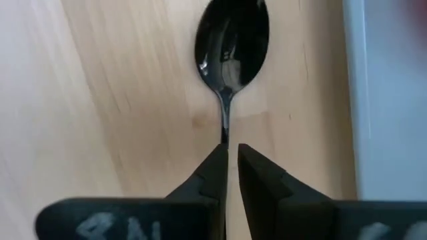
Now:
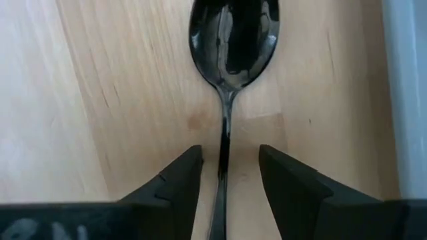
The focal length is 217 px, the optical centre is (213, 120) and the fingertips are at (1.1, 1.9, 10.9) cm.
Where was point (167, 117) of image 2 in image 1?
[173, 119]
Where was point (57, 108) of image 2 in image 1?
[70, 114]
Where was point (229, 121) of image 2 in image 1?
[227, 120]
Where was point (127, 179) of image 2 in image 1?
[140, 177]
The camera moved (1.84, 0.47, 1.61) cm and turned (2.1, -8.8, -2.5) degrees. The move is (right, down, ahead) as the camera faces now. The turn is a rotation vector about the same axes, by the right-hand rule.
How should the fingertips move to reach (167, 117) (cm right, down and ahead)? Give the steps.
Match in image 1: (173, 119)
Lens distortion: small
Without the rotation = (173, 119) rotated by (-2.1, 8.8, 2.5) degrees = (207, 126)
Disparity in x = 207 - 167 = 40 px
Pixels from centre = 207 - 213 = -6 px
Depth = (focal length × move right - pixels from centre × move ahead) / disparity = (217 × 1.84 - (-6) × 1.61) / 40 = (399.28 - (-9.66)) / 40 = 408.94 / 40 = 10.2 cm
Right of the camera = (x - centre x) × depth / focal length = (167 - 213) × 10.2 / 217 = -2.2 cm
Down from the camera = (y - centre y) × depth / focal length = (117 - 120) × 10.2 / 217 = -0.1 cm
From the fingertips = (right, down, depth) - fingertips = (-2.2, -0.1, 10.2) - (1.1, 1.9, 10.9) = (-3.3, -2.0, -0.7) cm
Is that point where the fingertips would close? no
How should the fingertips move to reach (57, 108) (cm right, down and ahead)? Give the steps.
Match in image 1: (70, 114)
Lens distortion: small
Without the rotation = (70, 114) rotated by (-2.1, 8.8, 2.5) degrees = (114, 117)
Disparity in x = 114 - 57 = 57 px
Pixels from centre = 114 - 213 = -99 px
Depth = (focal length × move right - pixels from centre × move ahead) / disparity = (217 × 1.84 - (-99) × 1.61) / 57 = (399.28 - (-159.39)) / 57 = 558.67 / 57 = 9.8 cm
Right of the camera = (x - centre x) × depth / focal length = (57 - 213) × 9.8 / 217 = -7.0 cm
Down from the camera = (y - centre y) × depth / focal length = (108 - 120) × 9.8 / 217 = -0.5 cm
From the fingertips = (right, down, depth) - fingertips = (-7.0, -0.5, 9.8) - (1.1, 1.9, 10.9) = (-8.1, -2.4, -1.1) cm
Is that point where the fingertips would close? no
